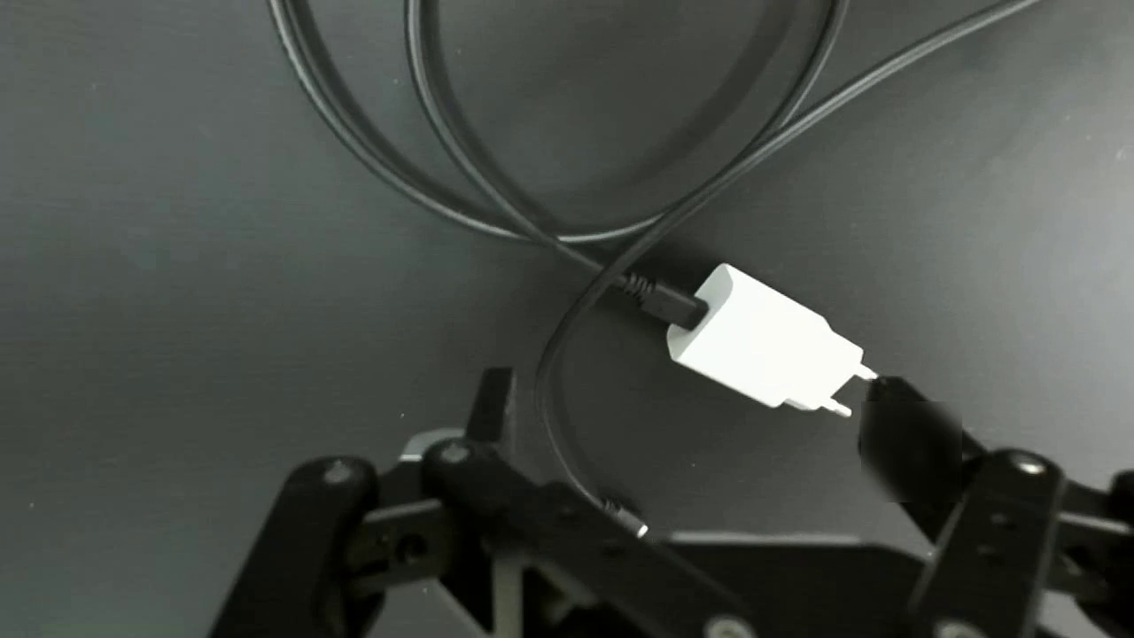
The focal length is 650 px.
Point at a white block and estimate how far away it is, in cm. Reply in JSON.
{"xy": [766, 341], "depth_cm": 23.9}
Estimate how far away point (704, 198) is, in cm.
23.0
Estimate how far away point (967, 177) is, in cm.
23.4
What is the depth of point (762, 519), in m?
0.322
